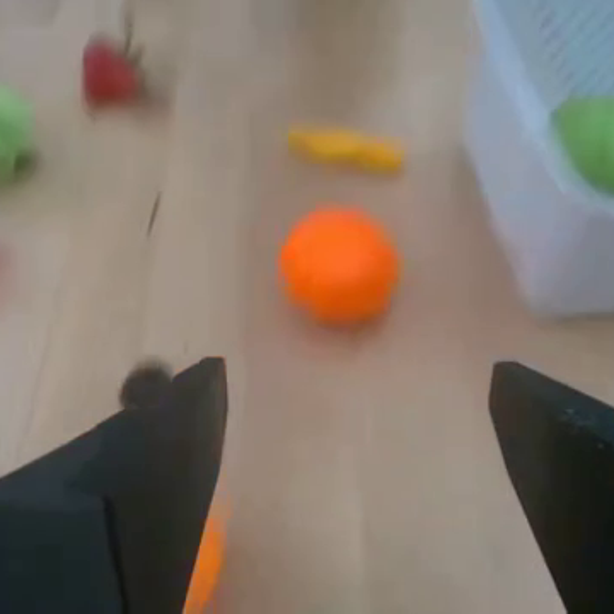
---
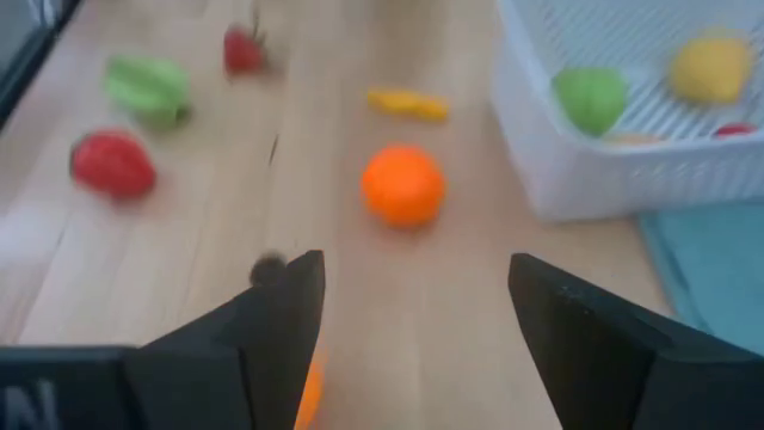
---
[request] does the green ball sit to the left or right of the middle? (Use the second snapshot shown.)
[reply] Right
